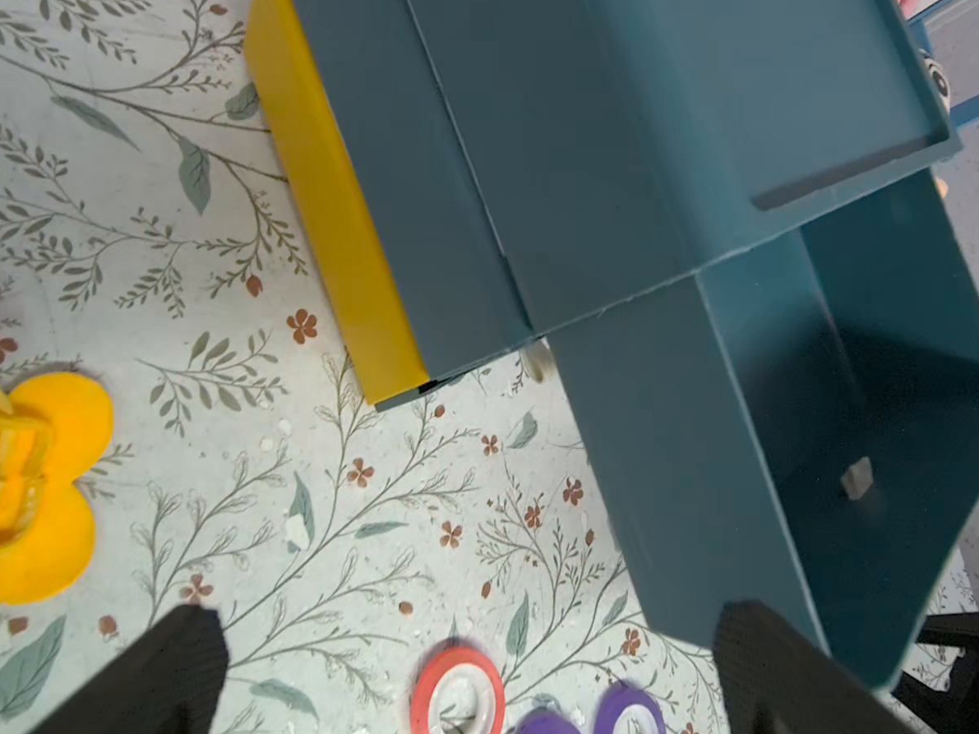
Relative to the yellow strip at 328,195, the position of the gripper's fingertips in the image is lower.
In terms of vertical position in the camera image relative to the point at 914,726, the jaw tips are further up.
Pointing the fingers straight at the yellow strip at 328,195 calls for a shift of 7 cm to the left and 2 cm up.
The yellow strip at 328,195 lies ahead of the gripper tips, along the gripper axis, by 20 cm.
